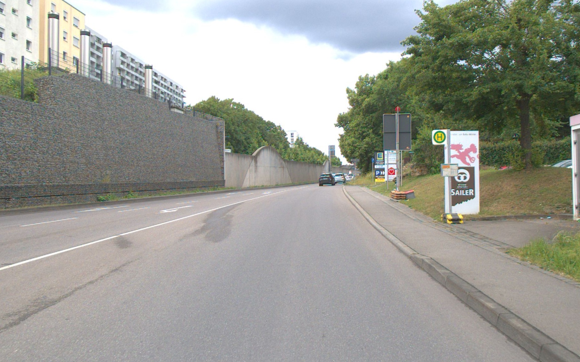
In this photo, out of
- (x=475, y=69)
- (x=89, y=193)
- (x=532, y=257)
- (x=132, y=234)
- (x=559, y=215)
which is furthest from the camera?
(x=89, y=193)

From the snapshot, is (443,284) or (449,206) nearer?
(443,284)

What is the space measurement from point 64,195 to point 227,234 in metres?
14.4

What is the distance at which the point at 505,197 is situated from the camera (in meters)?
17.0

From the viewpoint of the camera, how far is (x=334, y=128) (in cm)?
7260

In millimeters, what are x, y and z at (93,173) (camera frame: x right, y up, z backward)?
(-10058, 345, -28198)

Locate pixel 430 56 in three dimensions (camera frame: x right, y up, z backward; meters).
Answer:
(4.82, 4.10, -19.00)

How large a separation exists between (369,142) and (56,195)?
47785mm

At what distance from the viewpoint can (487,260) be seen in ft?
28.1

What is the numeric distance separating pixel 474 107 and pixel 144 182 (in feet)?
70.8

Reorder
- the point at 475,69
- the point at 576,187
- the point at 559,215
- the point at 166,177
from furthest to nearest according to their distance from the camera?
the point at 166,177, the point at 475,69, the point at 559,215, the point at 576,187

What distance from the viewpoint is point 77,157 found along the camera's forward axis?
2685 centimetres

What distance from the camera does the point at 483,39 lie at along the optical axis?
17782mm

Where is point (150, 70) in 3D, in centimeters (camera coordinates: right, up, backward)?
(-1085, 821, -4258)

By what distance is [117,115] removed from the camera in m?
31.6

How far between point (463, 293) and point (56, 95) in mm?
23546

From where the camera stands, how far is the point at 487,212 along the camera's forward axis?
15.8 metres

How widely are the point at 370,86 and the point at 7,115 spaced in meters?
55.7

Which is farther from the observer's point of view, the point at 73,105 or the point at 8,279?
the point at 73,105

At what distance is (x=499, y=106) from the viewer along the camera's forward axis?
20.1 m

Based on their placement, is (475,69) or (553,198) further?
(475,69)

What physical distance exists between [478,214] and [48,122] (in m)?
18.9

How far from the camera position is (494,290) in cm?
656
